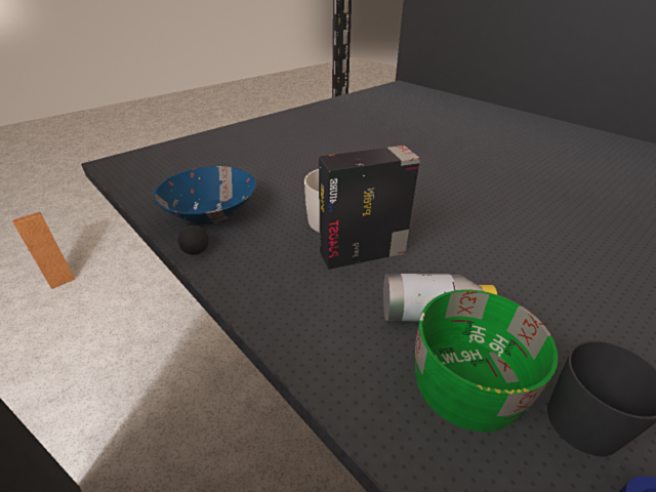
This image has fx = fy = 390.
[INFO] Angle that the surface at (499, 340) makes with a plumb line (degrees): 8
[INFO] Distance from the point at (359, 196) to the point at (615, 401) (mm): 310
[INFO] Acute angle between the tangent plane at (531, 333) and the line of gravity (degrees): 2
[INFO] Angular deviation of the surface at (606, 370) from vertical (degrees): 5
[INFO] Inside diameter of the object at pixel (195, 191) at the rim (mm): 144
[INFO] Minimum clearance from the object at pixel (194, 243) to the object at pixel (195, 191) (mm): 14
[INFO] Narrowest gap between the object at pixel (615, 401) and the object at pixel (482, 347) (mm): 8
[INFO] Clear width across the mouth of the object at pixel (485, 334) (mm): 106
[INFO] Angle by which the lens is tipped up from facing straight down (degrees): 53
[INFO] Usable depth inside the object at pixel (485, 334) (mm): 65
